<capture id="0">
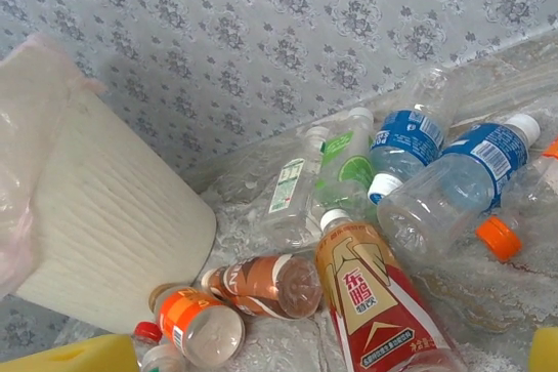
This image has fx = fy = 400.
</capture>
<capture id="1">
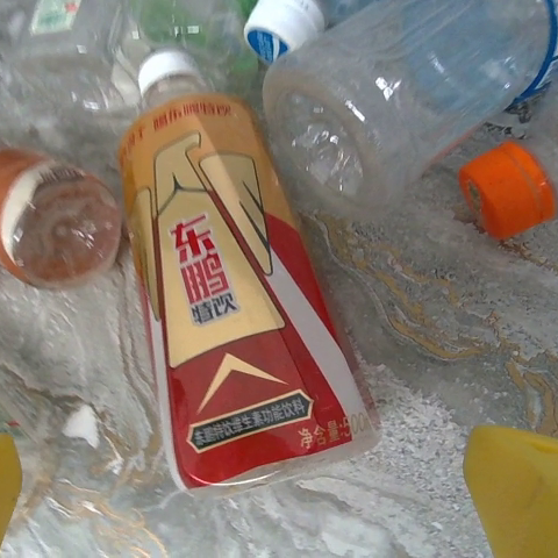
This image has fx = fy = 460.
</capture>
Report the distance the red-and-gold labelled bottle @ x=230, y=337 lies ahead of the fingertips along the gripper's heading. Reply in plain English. Approx. 5 centimeters.
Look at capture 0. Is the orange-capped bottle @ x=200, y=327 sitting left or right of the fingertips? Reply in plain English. Left, as far as I can tell.
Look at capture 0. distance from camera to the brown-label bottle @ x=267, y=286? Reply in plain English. 34 centimeters, roughly.
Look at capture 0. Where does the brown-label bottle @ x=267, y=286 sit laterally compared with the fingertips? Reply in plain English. Estimate: 5 centimeters to the left.
